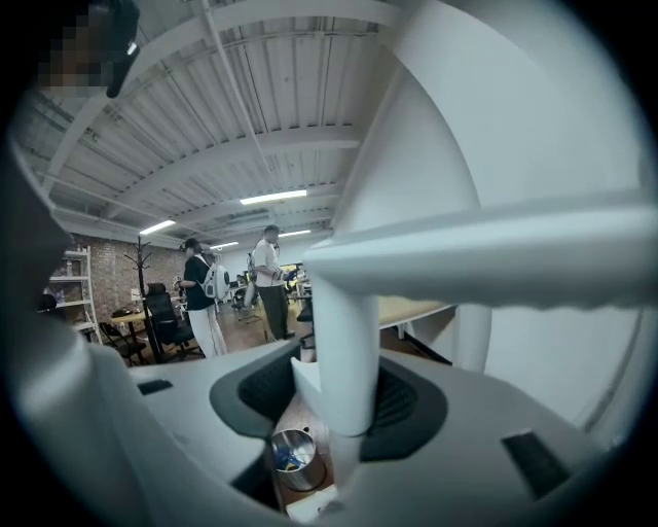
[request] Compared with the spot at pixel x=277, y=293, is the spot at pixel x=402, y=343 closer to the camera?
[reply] Yes
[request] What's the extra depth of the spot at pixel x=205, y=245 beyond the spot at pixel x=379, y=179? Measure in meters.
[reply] 2.67 meters
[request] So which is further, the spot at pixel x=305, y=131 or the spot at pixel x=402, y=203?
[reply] The spot at pixel x=305, y=131
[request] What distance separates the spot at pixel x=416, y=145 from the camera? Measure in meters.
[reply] 1.02 meters
